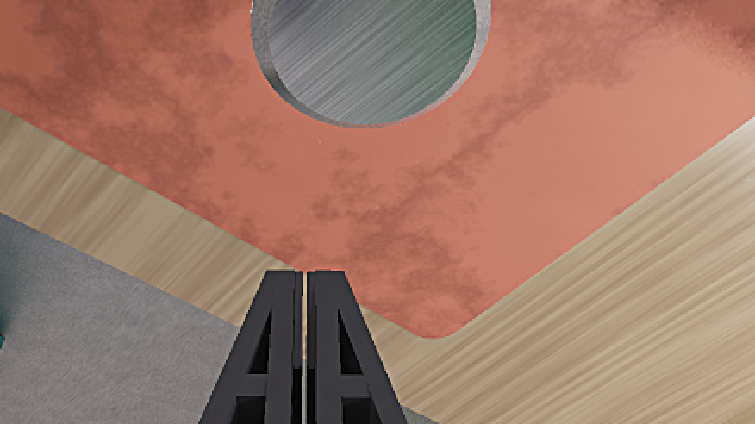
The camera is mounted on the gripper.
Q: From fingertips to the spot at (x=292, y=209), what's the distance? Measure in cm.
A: 23.9 cm away.
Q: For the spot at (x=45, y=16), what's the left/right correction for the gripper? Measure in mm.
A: Should be 111 mm to the left.
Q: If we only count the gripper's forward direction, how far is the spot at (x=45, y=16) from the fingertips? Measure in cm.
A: 18.5 cm along the approach axis.
